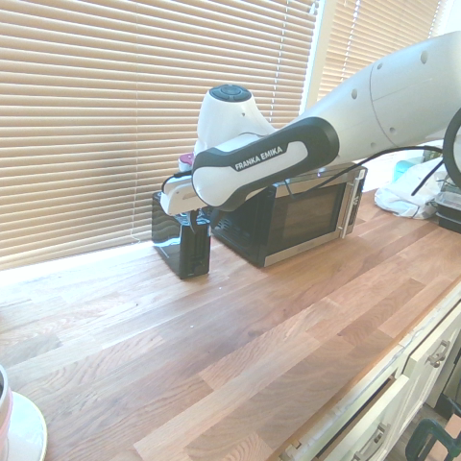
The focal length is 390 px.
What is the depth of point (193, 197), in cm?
73.8
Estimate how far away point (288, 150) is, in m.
0.47
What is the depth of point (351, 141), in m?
0.45
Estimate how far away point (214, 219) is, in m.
0.86
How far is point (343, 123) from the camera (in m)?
0.45
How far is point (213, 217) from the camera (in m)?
0.86
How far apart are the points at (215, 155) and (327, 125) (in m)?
0.18
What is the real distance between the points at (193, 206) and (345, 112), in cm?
40.8
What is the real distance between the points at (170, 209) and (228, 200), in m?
0.21
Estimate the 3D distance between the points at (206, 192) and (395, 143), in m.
0.27
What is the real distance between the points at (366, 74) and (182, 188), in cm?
39.4
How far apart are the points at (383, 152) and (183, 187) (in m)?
0.38
